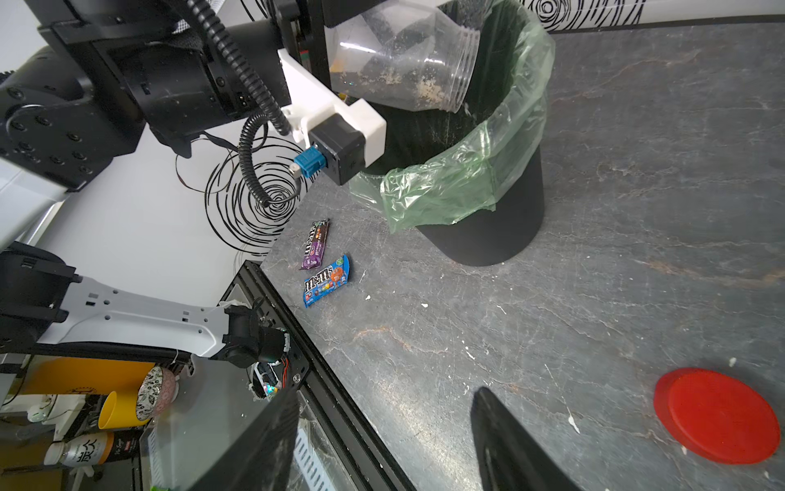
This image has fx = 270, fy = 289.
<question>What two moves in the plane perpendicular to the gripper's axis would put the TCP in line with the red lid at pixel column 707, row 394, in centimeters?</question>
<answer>right by 28.1, down by 12.9</answer>
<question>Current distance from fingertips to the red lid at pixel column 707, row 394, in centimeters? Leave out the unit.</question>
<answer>32.5</answer>
